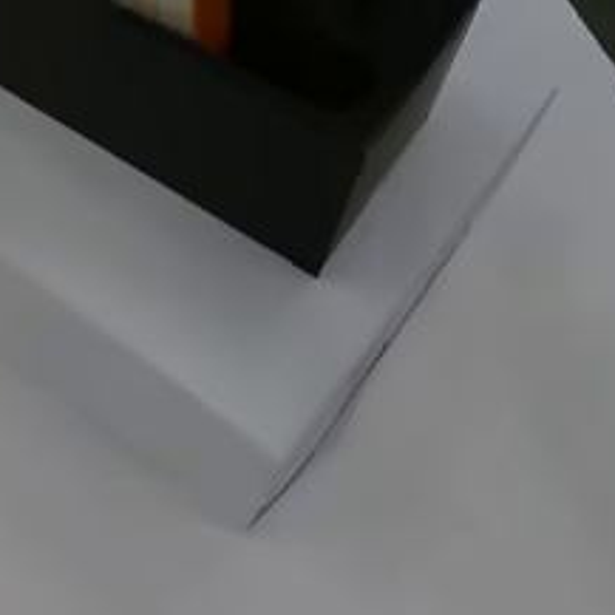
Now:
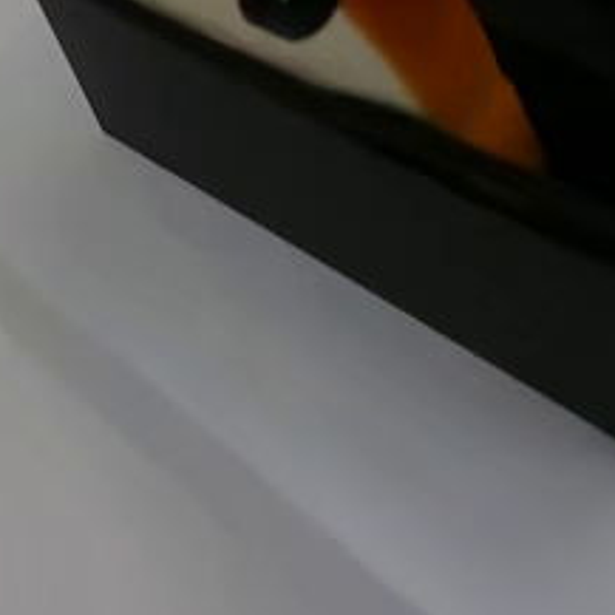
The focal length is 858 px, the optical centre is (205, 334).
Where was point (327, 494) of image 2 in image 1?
[98, 308]
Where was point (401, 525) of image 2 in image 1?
[150, 325]
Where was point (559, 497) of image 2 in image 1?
[254, 302]
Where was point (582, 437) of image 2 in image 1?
[270, 265]
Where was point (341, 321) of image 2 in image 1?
[109, 188]
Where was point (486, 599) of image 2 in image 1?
[205, 368]
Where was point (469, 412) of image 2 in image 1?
[197, 250]
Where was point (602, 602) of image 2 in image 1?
[278, 365]
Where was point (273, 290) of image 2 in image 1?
[57, 165]
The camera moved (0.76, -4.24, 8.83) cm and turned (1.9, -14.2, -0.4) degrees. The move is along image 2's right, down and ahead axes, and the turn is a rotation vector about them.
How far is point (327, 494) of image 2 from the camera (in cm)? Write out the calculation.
Same point in image 1: (98, 308)
Lens distortion: small
Without the rotation = (98, 308) rotated by (-1.9, 14.2, 0.4) degrees = (312, 337)
Disparity in y = 337 − 494 = -157 px
Pixels from centre = 337 − 334 = 3 px
Depth = (focal length × move down − pixels from centre × move ahead) ÷ disparity = (858 × (-4.24) − 3 × 8.83) ÷ (-157) = (-3637.92 − 26.49) ÷ (-157) = -3664.41 ÷ (-157) = 23.3 cm
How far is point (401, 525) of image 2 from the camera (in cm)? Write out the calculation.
Same point in image 1: (150, 325)
Lens distortion: small
Without the rotation = (150, 325) rotated by (-1.9, 14.2, 0.4) degrees = (365, 354)
Disparity in y = 354 − 525 = -171 px
Pixels from centre = 354 − 334 = 20 px
Depth = (focal length × move down − pixels from centre × move ahead) ÷ disparity = (858 × (-4.24) − 20 × 8.83) ÷ (-171) = (-3637.92 − 176.6) ÷ (-171) = -3814.52 ÷ (-171) = 22.3 cm
